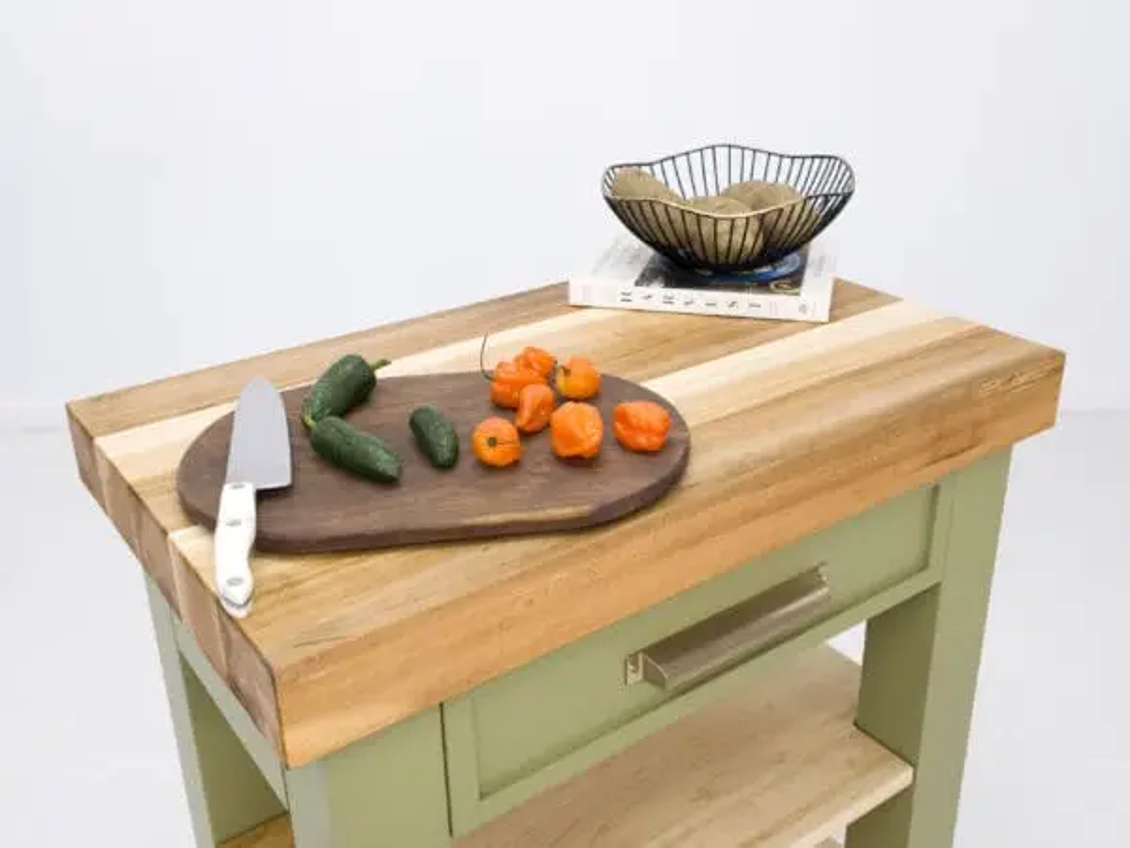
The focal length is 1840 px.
[request] I'm curious how long the wire fruit basket near (729,204) is. In metres, please.
[reply] Approximately 0.27 m
[request] Determine the distance from the wire fruit basket near (729,204) to the dark wood cutting board near (430,487). In metres, please.
[reply] Approximately 0.61 m
[request] What does the white book measure lengthwise, in metres?
[reply] Approximately 0.29 m
